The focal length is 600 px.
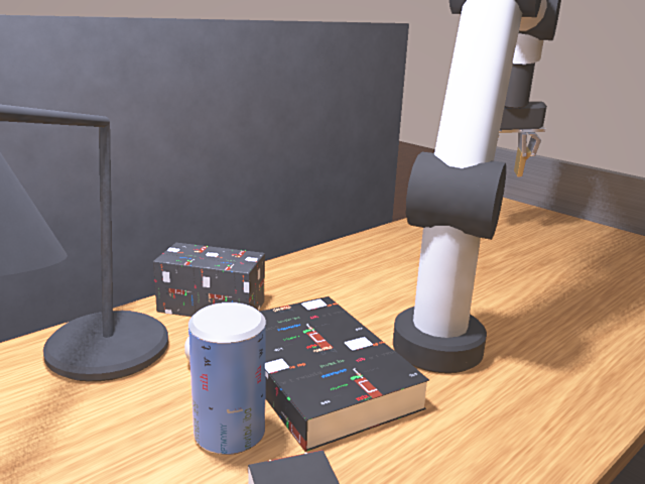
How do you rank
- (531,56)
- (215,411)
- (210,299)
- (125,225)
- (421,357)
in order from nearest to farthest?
(215,411)
(421,357)
(210,299)
(531,56)
(125,225)

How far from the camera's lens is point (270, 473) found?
473 millimetres

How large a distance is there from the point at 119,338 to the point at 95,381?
0.06 metres

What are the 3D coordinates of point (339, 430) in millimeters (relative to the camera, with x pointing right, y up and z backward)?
(15, -175, -554)

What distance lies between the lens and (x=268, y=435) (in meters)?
0.56

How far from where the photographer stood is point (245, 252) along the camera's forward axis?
0.78 m

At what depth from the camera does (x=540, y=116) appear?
0.96 metres

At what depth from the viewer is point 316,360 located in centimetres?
61.5

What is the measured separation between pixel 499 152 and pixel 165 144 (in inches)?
27.73

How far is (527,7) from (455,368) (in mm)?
389

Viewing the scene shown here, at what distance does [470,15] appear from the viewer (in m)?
0.62

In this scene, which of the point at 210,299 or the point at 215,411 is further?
the point at 210,299

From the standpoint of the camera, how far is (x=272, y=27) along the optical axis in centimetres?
115.6

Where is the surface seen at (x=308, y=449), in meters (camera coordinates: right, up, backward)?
(-0.012, -0.188, -0.541)

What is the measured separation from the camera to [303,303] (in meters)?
0.73

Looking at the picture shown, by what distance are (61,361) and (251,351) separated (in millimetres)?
252

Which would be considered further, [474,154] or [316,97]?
[316,97]
